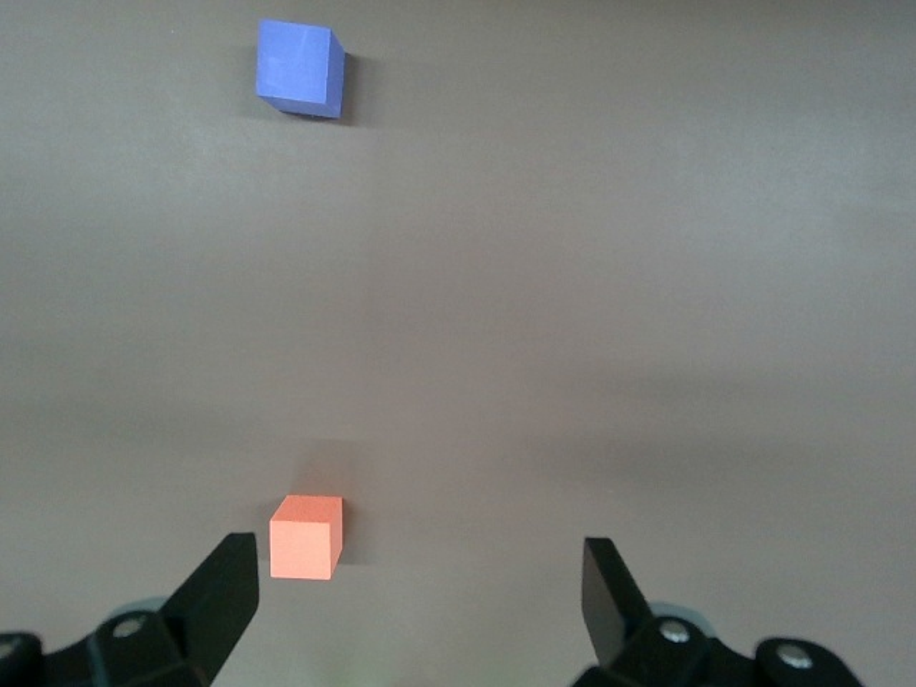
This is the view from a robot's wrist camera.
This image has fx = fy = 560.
I need to point straight at the sky-blue block at (301, 56). How much left/right, how much up/down? A rough figure will do.
Left by 5 in and up by 10 in.
Advance the TCP 30 in along its approach direction: would it remain short of the sky-blue block at (301, 56)? True or false?
False.
